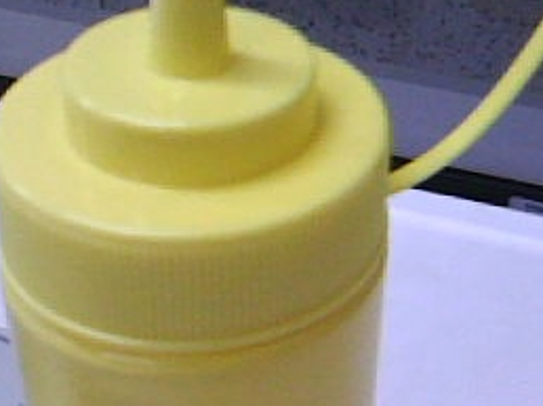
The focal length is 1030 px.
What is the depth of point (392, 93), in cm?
42.1
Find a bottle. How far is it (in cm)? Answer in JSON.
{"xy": [188, 167], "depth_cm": 13.8}
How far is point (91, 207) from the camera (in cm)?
13.9
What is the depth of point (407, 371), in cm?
34.2
